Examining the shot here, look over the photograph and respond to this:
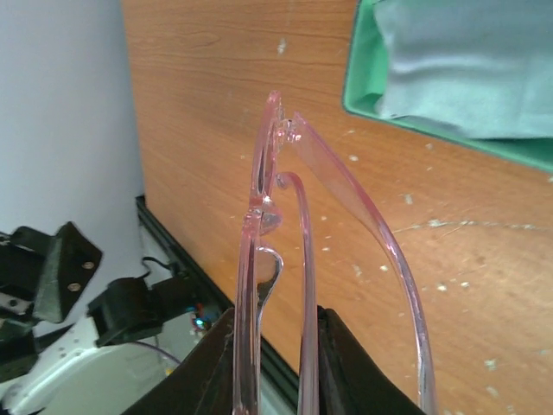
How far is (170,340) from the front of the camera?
2.617 ft

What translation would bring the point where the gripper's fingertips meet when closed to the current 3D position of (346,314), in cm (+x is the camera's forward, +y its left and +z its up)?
(18.6, -5.7, -5.8)

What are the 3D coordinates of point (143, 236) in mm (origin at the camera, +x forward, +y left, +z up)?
(775, 304, -70)

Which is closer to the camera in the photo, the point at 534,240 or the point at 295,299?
the point at 534,240

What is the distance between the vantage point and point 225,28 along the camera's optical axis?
322 millimetres

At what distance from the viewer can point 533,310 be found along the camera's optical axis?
167 millimetres

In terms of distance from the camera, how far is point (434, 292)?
0.687 feet

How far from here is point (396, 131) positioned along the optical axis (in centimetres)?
20.4

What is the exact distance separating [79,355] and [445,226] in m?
0.50

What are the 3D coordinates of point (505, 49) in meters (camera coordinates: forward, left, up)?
(0.127, -0.087, 0.059)

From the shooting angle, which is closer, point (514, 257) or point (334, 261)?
point (514, 257)

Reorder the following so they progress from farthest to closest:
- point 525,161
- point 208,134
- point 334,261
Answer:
point 208,134, point 334,261, point 525,161

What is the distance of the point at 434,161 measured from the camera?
0.19 metres

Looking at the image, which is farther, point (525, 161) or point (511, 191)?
point (511, 191)

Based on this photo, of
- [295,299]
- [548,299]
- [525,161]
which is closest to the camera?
[525,161]

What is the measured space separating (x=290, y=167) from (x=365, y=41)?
11.9cm

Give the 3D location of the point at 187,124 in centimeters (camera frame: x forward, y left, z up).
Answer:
(44.6, 11.7, 10.8)

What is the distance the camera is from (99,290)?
0.78 metres

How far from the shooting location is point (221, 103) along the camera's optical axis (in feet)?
1.19

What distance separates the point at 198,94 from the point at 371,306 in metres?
0.30

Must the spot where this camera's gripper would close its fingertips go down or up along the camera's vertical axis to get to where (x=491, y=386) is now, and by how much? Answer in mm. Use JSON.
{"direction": "down", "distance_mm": 72}

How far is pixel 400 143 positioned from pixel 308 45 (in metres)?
0.10

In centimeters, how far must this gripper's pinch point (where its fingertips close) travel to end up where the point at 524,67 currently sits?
12.9

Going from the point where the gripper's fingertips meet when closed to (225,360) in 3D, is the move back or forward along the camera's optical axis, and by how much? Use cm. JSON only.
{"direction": "back", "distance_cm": 3.1}

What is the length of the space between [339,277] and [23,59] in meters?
0.61

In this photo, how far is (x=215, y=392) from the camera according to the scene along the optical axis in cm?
5.8

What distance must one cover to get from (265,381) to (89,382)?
21.93 inches
